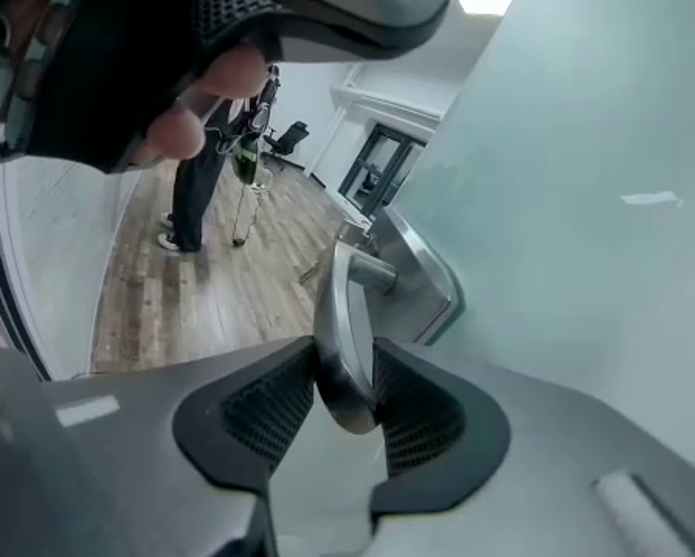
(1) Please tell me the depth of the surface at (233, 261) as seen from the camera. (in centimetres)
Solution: approximately 141.2 centimetres
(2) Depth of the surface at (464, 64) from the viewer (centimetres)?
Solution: approximately 204.4 centimetres
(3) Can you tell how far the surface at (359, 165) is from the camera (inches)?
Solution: approximately 132.5 inches
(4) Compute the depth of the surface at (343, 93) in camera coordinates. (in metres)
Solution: approximately 3.018 metres
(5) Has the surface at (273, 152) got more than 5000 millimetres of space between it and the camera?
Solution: no
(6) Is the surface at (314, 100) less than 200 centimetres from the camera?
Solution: no
